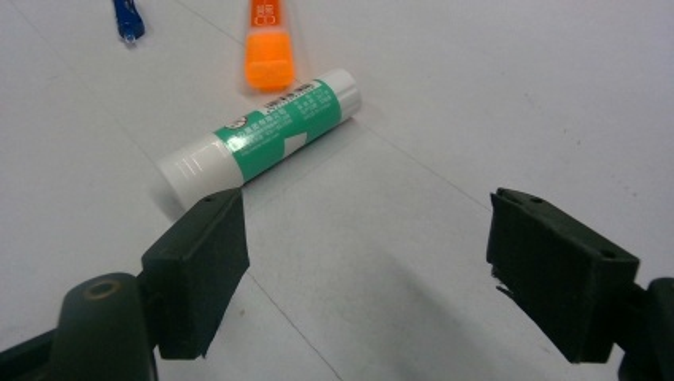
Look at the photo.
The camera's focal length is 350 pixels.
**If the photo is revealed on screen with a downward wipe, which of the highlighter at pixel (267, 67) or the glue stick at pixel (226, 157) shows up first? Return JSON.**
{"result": "the highlighter"}

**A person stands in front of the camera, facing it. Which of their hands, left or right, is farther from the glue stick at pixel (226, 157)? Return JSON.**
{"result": "left"}

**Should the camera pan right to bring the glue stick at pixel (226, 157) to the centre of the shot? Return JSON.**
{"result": "no"}

